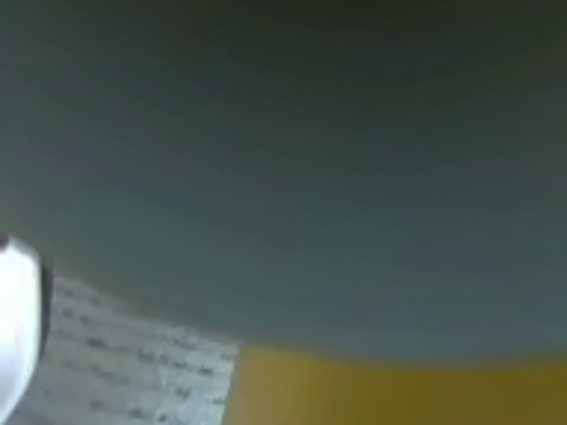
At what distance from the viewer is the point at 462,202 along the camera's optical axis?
0.206 feet

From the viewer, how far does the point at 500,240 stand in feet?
0.193

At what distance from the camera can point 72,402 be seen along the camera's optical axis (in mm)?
148

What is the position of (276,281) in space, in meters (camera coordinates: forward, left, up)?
(0.053, 0.001, -0.004)

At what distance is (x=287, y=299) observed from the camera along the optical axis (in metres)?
0.052

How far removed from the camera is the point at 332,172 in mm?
65

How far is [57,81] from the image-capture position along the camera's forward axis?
58 mm

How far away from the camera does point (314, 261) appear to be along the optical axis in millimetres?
56

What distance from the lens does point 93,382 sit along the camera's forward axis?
14.7 cm

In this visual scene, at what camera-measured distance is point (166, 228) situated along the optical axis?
5.3cm
